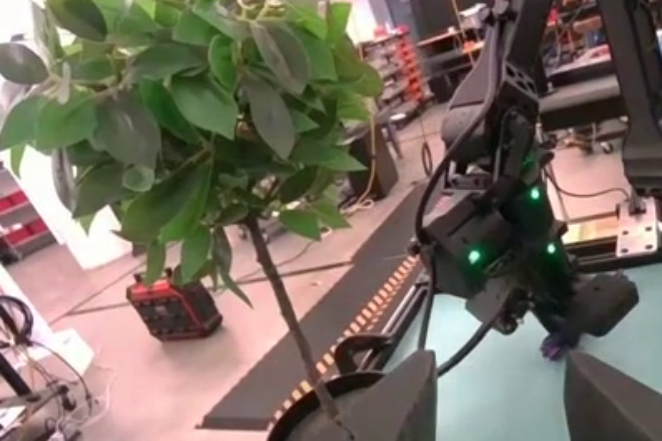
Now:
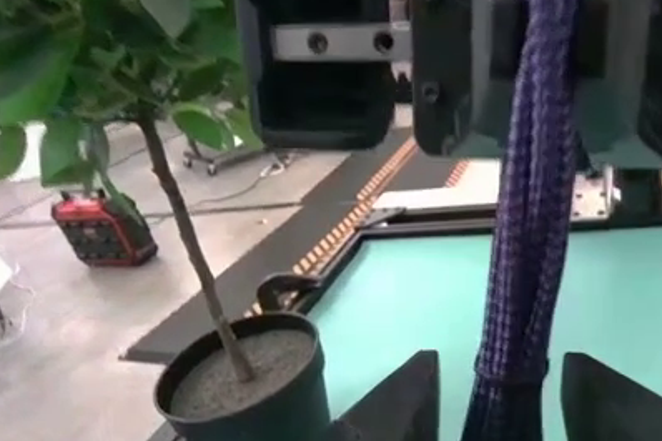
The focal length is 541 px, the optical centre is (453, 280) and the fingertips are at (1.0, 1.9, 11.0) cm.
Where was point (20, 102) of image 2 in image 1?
[174, 225]
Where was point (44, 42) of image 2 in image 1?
[189, 176]
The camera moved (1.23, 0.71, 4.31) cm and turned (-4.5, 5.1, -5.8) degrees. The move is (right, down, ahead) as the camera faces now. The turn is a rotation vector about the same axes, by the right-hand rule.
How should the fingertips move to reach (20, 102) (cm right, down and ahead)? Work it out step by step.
In image 1: (174, 225)
Lens distortion: small
Corrected for the turn = (174, 225) rotated by (4.5, -5.1, 5.8) degrees = (115, 145)
Parallax in x = 115 - 20 = 95 px
Pixels from centre = 115 - 453 = -338 px
Depth = (focal length × move right - pixels from centre × move ahead) / parallax = (541 × 1.23 - (-338) × 4.31) / 95 = (665.43 - (-1456.78)) / 95 = 2122.21 / 95 = 22.3 cm
Right of the camera ≈ -18.1 cm
Down from the camera ≈ -7.4 cm
Offset = (right, down, depth) - fingertips = (-18.1, -7.4, 22.3) - (1.0, 1.9, 11.0) = (-19.1, -9.3, 11.3) cm
Between the fingers? no
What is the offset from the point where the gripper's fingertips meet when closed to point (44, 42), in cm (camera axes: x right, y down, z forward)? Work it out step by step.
In image 1: (189, 176)
Lens distortion: small
Corrected for the turn = (189, 176) rotated by (4.5, -5.1, 5.8) degrees = (135, 94)
Parallax in x = 135 - 44 = 91 px
Pixels from centre = 135 - 453 = -318 px
Depth = (focal length × move right - pixels from centre × move ahead) / parallax = (541 × 1.23 - (-318) × 4.31) / 91 = (665.43 - (-1370.58)) / 91 = 2036.01 / 91 = 22.4 cm
Right of the camera ≈ -17.2 cm
Down from the camera ≈ -10.0 cm
Offset = (right, down, depth) - fingertips = (-17.2, -10.0, 22.4) - (1.0, 1.9, 11.0) = (-18.2, -11.9, 11.4) cm
Between the fingers? no
